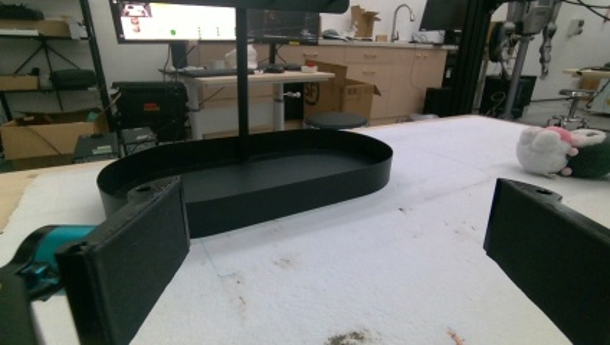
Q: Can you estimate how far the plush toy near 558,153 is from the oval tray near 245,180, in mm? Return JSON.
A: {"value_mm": 352}
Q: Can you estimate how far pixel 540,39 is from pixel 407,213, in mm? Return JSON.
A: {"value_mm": 4409}
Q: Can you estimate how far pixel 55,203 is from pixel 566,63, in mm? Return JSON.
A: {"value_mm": 5604}
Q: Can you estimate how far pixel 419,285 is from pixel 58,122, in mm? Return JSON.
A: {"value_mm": 2705}
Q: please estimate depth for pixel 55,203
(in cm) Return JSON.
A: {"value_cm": 28.2}
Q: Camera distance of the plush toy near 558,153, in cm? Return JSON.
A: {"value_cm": 35.0}
